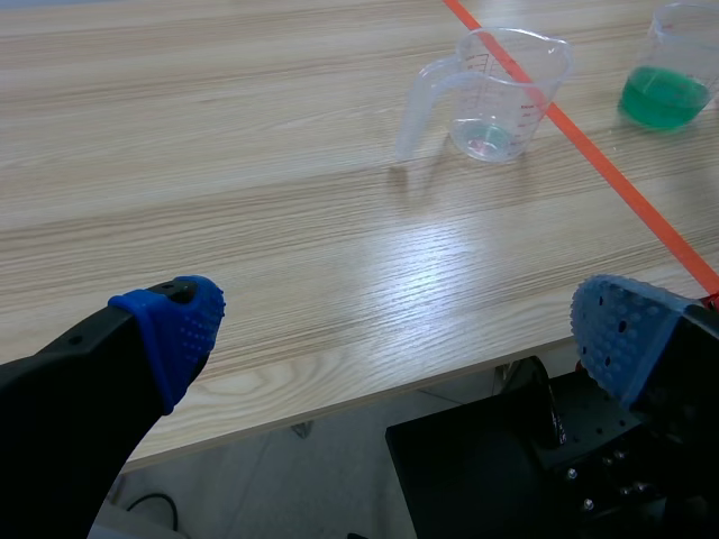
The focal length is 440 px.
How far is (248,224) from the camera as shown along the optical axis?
1.139 feet

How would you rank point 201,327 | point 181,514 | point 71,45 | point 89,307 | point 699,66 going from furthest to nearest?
point 181,514 > point 71,45 > point 699,66 > point 89,307 > point 201,327

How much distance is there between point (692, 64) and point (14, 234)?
585mm

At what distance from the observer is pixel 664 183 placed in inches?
15.60

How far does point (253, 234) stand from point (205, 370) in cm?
11.4

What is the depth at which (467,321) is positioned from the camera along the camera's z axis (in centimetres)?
30.4

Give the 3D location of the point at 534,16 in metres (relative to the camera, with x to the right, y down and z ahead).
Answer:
(0.228, -0.351, 0.584)

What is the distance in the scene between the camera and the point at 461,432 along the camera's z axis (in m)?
0.489

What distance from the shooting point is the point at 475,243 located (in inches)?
13.62

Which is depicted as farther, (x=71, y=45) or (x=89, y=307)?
(x=71, y=45)

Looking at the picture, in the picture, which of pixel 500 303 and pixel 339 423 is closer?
pixel 500 303

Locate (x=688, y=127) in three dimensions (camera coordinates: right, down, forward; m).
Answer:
(0.332, -0.155, 0.447)

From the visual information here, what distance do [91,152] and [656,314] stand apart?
44.3 centimetres

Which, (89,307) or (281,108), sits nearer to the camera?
(89,307)

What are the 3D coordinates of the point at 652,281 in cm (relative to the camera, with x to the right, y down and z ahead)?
(22.0, 0.2, 33.4)

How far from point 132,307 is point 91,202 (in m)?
0.327

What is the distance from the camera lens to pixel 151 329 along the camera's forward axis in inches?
3.42

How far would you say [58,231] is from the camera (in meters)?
0.335

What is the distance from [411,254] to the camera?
0.336 m

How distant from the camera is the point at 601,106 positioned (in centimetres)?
46.5

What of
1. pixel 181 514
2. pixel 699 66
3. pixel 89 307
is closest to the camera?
pixel 89 307

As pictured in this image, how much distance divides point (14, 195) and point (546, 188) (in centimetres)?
44.5

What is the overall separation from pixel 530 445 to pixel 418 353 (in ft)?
0.884
